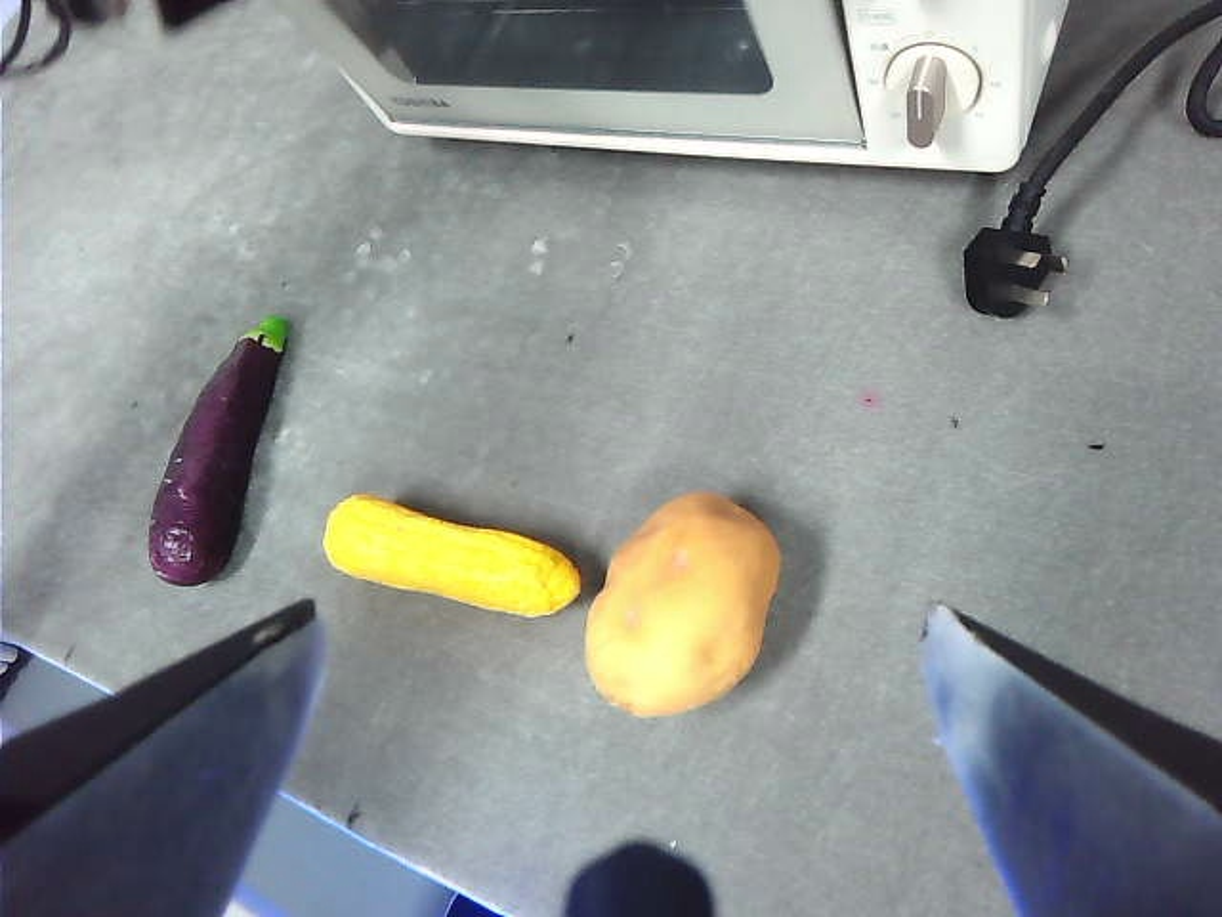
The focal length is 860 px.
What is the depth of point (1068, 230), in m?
0.379
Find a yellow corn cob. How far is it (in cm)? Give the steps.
Location: (384, 543)
Opposite edges: (443, 594), (461, 525)
Size in the image = √((461 - 443)² + (594 - 525)²) = 71 px
Real size ≈ 3.1 cm
Distance from the camera = focal length · real size / size in the image = 860 · 3.1 / 71 = 37.5 cm
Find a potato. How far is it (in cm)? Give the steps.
Location: (676, 619)
Opposite edges: (638, 716), (729, 501)
Size in the image = √((729 - 638)² + (716 - 501)²) = 233 px
Real size ≈ 8.9 cm
Distance from the camera = focal length · real size / size in the image = 860 · 8.9 / 233 = 32.8 cm
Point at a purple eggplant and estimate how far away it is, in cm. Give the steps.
Location: (201, 495)
Opposite edges: (180, 583), (240, 338)
Size in the image = √((240 - 180)² + (583 - 338)²) = 252 px
Real size ≈ 14.4 cm
Distance from the camera = focal length · real size / size in the image = 860 · 14.4 / 252 = 49.1 cm
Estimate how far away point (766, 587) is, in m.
0.326
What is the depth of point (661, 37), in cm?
37.9
